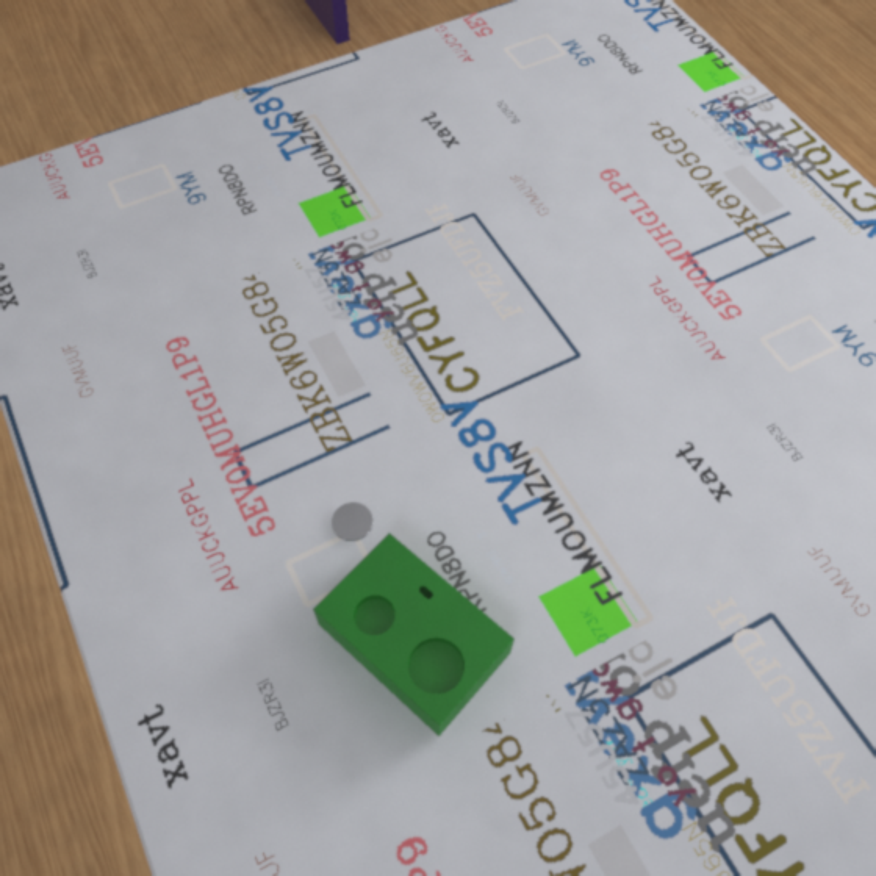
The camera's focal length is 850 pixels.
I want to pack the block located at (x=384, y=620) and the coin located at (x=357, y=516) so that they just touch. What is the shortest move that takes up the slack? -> about 1.6 centimeters
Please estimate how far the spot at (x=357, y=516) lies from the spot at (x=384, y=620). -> about 6.9 centimeters
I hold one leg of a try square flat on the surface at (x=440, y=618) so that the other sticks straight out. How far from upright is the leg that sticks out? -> about 0 deg
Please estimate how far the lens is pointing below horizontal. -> about 60 deg
